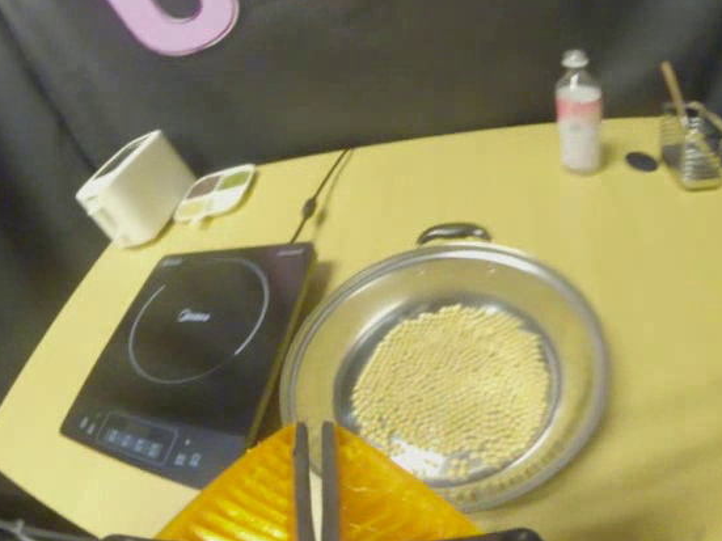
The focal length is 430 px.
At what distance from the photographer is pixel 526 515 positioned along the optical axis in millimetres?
268

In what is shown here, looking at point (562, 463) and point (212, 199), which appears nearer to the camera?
point (562, 463)

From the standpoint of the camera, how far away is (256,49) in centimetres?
59.6

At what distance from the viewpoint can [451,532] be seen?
0.08 meters

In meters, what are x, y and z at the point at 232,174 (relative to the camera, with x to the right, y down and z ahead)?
(-0.260, -0.223, 0.811)

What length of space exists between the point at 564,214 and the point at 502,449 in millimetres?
355

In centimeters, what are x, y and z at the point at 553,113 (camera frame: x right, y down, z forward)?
(34.5, -30.4, 63.4)

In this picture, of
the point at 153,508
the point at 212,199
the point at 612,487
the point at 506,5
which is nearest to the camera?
the point at 612,487

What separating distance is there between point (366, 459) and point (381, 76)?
0.67 m

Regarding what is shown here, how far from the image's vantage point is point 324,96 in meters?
0.67

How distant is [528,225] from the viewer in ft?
1.70

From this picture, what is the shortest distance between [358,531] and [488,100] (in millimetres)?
716

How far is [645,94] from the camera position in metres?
0.56

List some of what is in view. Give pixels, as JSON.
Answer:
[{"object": "yellow table", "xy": [714, 301]}]

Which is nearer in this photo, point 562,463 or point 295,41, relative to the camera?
point 562,463

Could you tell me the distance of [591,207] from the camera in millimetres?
510

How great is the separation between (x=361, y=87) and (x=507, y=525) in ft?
2.31

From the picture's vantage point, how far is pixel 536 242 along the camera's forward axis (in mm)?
493
